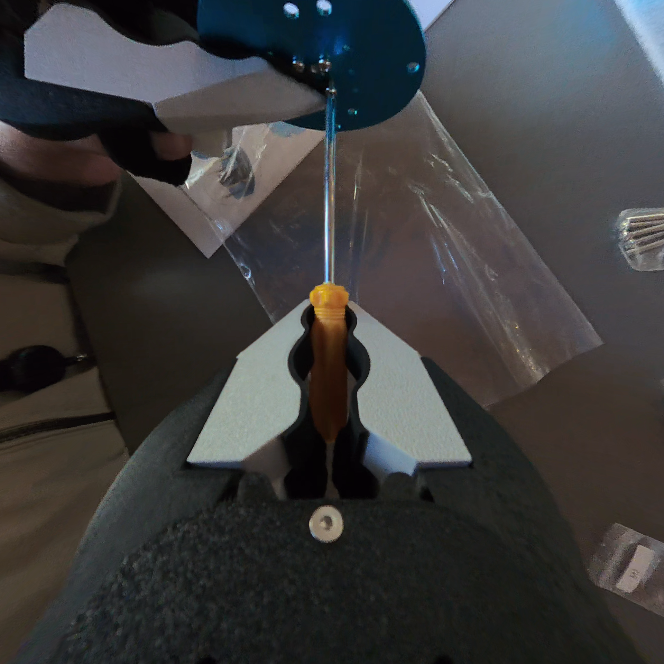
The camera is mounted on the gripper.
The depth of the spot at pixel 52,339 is 21.1 centimetres.
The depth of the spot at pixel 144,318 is 22.0 centimetres.
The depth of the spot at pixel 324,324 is 11.4 centimetres.
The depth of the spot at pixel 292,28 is 8.9 centimetres.
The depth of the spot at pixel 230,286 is 21.2 centimetres.
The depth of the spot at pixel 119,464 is 21.0 centimetres.
